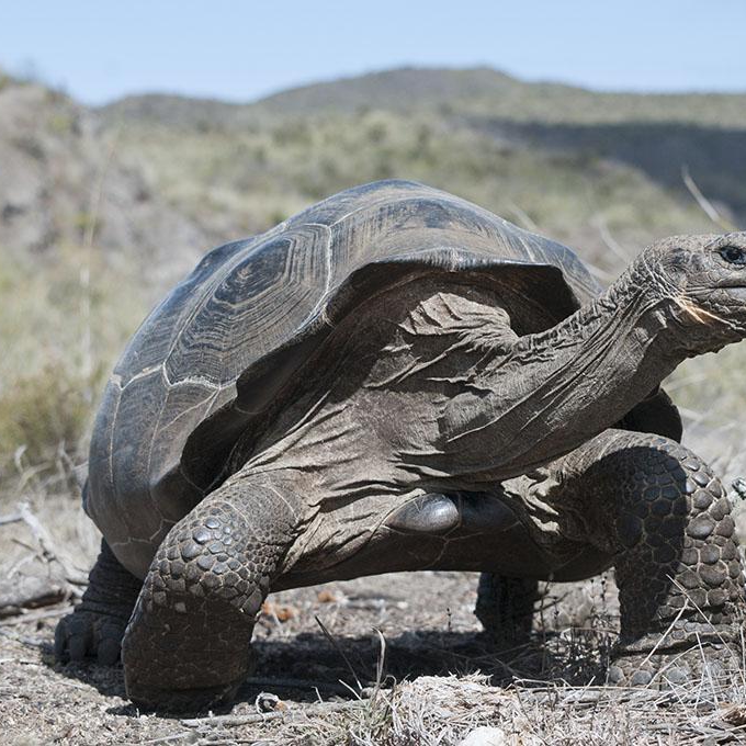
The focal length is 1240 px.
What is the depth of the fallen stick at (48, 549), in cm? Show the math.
Edge pixels: (17, 505), (84, 584)
Real span ~ 43.2 cm
Span in the image = sqrt((84 - 17)**2 + (584 - 505)**2) = 104 px
Distance from the camera = focal length * real span / span in the image = 1240 * 43.2 / 104 = 515.1 cm
